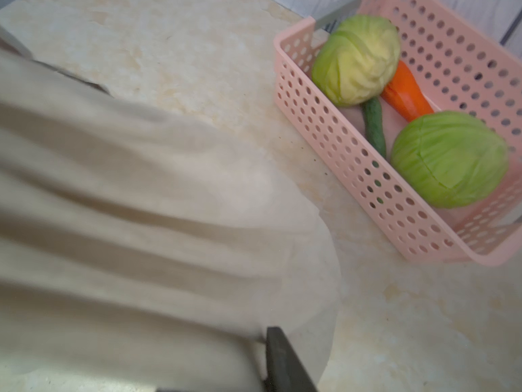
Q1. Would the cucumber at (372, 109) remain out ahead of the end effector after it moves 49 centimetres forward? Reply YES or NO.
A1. NO

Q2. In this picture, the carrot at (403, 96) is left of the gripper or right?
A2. right

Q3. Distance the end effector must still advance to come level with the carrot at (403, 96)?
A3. roughly 25.7 centimetres

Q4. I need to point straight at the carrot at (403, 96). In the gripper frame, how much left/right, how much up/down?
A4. right: 21.5 centimetres, up: 7.2 centimetres

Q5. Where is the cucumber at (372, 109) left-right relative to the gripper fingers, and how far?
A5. right: 17.1 centimetres

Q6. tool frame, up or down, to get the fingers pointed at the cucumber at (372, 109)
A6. up

